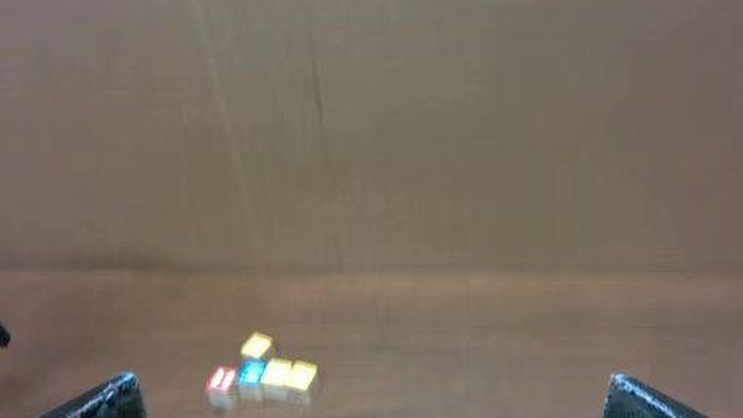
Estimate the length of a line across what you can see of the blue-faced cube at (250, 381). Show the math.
Physical size ≈ 4.5 cm
Edge pixels: (249, 399), (252, 361)
Apparent size = √((252 - 249)² + (399 - 361)²) = 38 px
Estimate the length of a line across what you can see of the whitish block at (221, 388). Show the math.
Physical size ≈ 4.8 cm
Edge pixels: (221, 367), (221, 408)
Apparent size = 408 - 367 = 41 px
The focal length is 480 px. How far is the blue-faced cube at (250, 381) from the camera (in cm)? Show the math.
Depth = focal length · physical size / apparent size = 480 · 4.5 / 38 = 56.8 cm
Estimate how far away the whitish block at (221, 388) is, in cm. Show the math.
Depth = focal length · physical size / apparent size = 480 · 4.8 / 41 = 56.2 cm
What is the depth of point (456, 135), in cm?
63.4
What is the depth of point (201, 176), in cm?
72.2
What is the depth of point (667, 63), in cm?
55.4
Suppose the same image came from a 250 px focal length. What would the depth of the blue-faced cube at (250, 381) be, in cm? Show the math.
Depth = focal length · physical size / apparent size = 250 · 4.5 / 38 = 29.6 cm
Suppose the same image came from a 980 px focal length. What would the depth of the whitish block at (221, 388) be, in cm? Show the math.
Depth = focal length · physical size / apparent size = 980 · 4.8 / 41 = 114.7 cm
